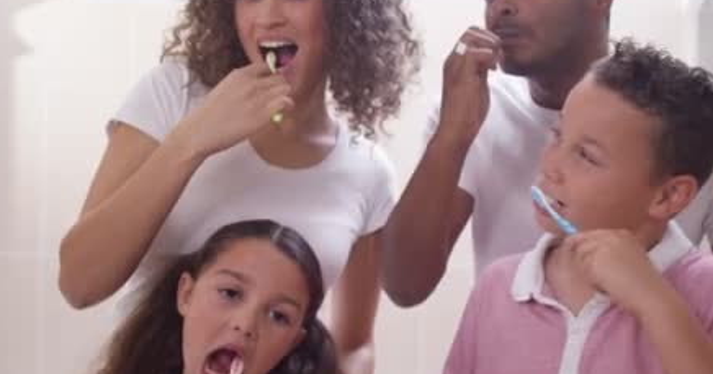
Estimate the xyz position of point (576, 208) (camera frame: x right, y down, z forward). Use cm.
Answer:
(20, 2, 119)

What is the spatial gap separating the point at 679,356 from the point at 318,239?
0.35 metres

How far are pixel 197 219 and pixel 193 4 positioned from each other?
21 cm

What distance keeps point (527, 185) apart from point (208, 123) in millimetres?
301

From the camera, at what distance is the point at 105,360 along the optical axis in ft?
4.25

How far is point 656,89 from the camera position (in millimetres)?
1167

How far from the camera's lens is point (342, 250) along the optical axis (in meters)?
1.26

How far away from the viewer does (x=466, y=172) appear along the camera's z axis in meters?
1.25

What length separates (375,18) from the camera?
127cm

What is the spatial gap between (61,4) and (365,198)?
1.21 feet

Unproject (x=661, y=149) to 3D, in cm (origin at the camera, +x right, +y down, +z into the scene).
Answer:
(27, -3, 116)

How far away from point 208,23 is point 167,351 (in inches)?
12.3

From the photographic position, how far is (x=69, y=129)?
4.33ft

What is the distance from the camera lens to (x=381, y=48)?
1273 mm

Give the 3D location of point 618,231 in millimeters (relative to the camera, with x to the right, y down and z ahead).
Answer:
(230, 39, 1169)

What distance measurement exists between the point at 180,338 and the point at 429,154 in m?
0.29

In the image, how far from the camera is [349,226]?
4.14ft

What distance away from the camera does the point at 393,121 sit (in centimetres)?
127
